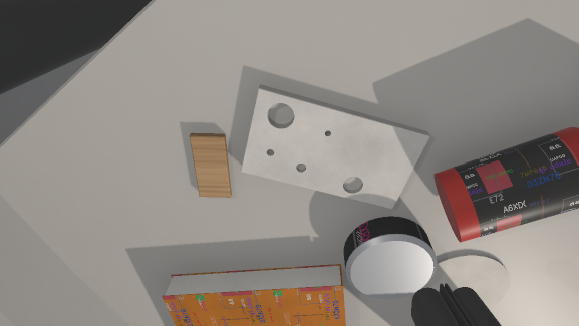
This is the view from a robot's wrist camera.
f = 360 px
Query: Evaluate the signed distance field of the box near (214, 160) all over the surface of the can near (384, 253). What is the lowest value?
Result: 0.12 m
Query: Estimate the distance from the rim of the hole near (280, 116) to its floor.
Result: 0.01 m
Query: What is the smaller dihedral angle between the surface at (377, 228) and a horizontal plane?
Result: 90 degrees
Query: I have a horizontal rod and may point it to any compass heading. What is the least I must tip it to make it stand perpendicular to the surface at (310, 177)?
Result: 90 degrees
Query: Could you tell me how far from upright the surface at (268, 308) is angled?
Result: 90 degrees
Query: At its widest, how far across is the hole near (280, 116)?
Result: 0.02 m
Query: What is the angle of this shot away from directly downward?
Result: 29 degrees
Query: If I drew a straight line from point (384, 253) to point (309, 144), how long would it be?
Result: 0.12 m
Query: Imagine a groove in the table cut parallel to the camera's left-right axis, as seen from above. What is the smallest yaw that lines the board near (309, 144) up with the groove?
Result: 15 degrees
